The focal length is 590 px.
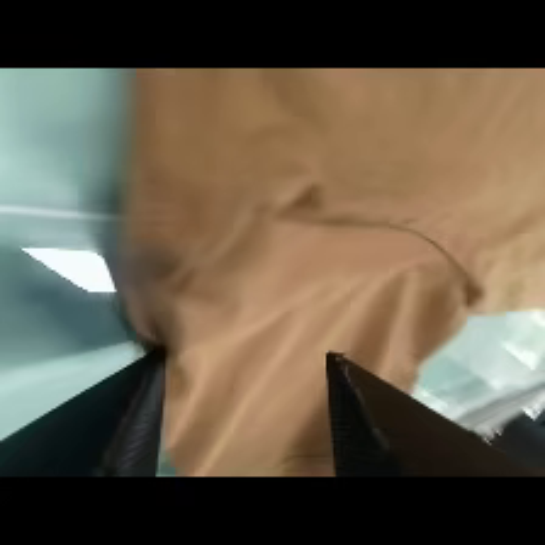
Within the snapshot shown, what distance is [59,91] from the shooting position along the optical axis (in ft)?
0.364
